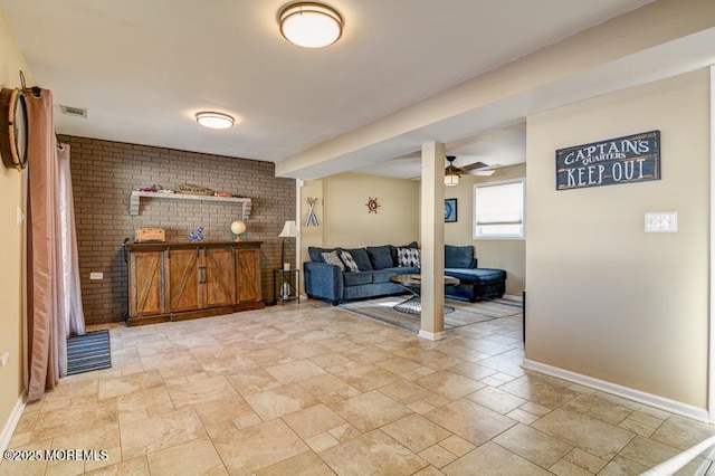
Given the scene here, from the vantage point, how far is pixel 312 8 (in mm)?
2080

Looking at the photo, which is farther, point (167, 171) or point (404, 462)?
point (167, 171)

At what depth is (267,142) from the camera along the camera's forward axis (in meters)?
5.12

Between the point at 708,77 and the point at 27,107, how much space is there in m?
4.43

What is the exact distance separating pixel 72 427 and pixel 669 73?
441 centimetres

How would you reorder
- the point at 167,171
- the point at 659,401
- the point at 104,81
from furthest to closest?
the point at 167,171 → the point at 104,81 → the point at 659,401

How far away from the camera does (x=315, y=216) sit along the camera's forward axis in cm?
700

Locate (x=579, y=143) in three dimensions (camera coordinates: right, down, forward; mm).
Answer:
(1738, -740, 2869)

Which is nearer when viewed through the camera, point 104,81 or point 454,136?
point 104,81

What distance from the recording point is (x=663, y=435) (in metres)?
2.14

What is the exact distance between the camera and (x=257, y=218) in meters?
6.35

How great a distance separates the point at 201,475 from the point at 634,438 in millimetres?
2388

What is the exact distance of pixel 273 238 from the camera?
21.4ft

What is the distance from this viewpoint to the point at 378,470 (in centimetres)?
183

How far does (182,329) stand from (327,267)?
2.42 m

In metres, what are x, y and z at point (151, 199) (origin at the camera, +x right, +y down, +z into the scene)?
(-3.02, -0.56, 5.36)

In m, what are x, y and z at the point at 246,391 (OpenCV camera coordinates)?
(-0.85, 1.17, 2.78)

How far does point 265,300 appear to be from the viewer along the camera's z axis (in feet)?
21.1

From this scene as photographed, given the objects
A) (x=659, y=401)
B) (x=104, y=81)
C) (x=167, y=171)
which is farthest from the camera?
(x=167, y=171)

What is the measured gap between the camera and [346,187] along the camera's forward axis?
7.54 meters

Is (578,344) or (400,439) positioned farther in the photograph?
(578,344)

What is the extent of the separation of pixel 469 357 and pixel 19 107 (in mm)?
3947

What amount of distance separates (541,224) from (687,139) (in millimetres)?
1077
